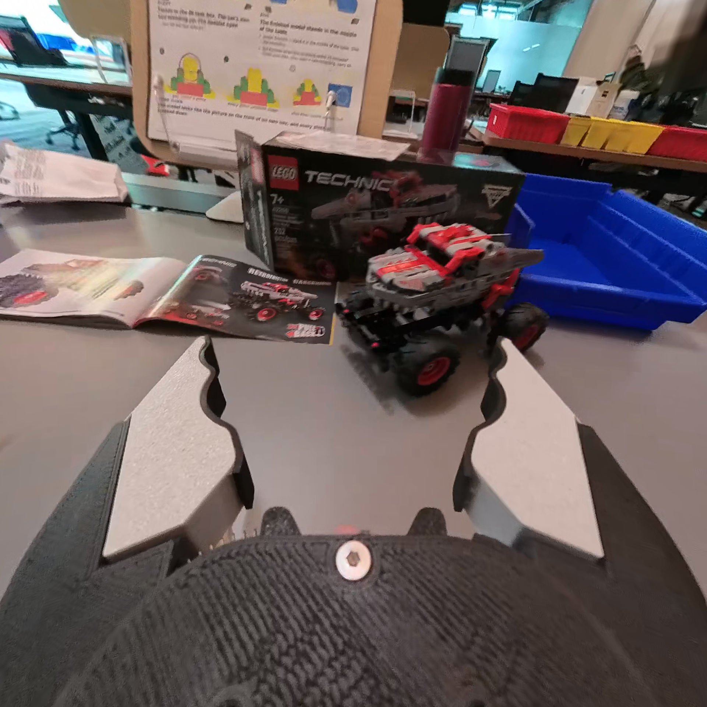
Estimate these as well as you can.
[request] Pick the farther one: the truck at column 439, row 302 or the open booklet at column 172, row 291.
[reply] The more distant is the open booklet.
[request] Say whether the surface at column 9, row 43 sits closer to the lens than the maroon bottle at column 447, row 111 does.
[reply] no
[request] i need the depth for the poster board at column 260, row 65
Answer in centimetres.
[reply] The depth is 38 centimetres.
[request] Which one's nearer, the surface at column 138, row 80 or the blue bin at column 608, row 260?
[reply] Looks like the surface at column 138, row 80.
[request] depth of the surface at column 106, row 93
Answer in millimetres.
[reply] Around 1580 millimetres.
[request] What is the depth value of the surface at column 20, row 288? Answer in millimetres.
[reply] Somewhere near 310 millimetres.
